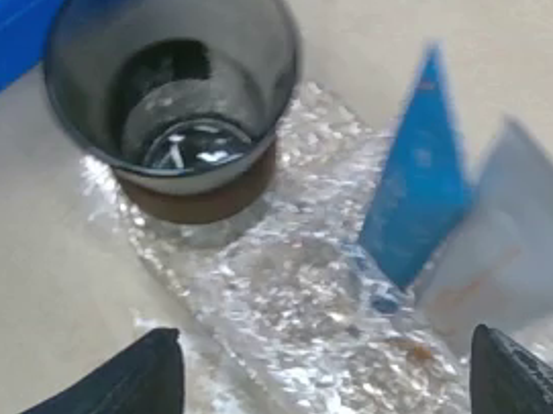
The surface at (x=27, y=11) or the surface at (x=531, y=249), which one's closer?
The surface at (x=531, y=249).

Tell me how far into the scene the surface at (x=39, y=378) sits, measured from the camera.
13.4 in.

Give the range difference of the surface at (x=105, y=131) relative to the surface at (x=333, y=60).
-3.6 in.

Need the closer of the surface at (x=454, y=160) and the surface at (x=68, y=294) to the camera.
The surface at (x=454, y=160).

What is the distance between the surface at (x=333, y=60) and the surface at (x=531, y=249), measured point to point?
8.1 in.

